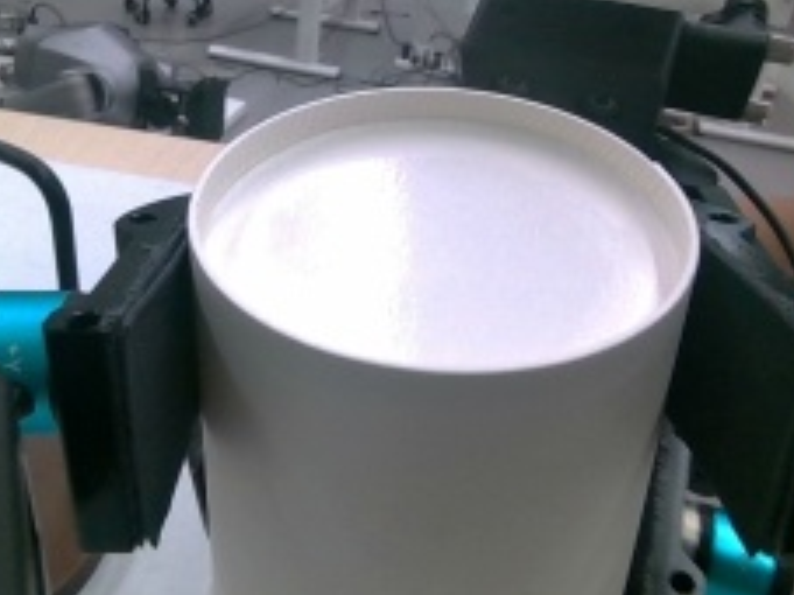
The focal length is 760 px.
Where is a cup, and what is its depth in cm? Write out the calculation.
Location: (438, 348)
Opposite edges: (204, 374), (666, 374)
Apparent span = 666 - 204 = 462 px
Actual span: about 5.1 cm
Distance = focal length * actual span / apparent span = 760 * 5.1 / 462 = 8.4 cm
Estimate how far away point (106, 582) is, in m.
0.252
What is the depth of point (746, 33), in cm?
14.8
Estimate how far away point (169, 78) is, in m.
1.983
